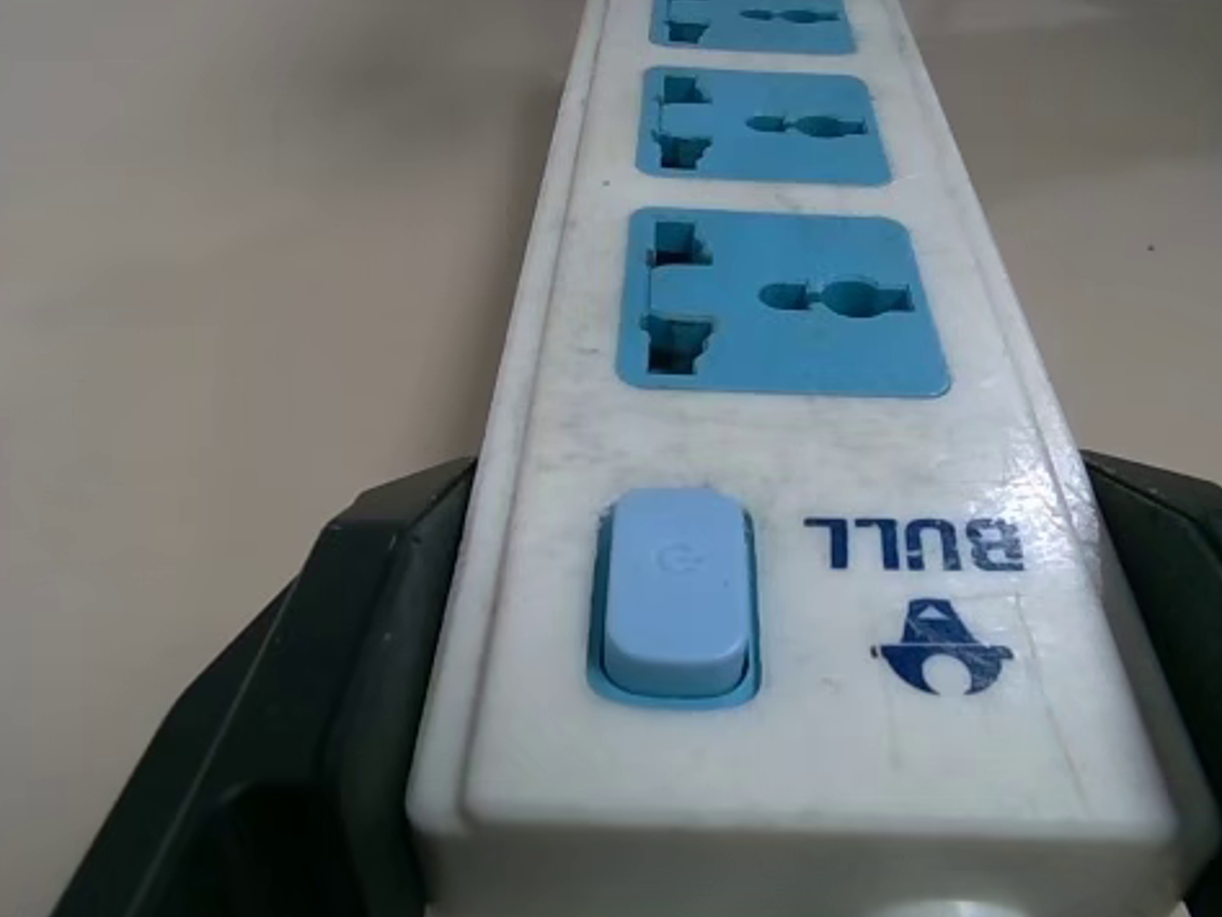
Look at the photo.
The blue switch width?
1.2 cm
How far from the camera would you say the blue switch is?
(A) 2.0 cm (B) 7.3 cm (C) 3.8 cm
B
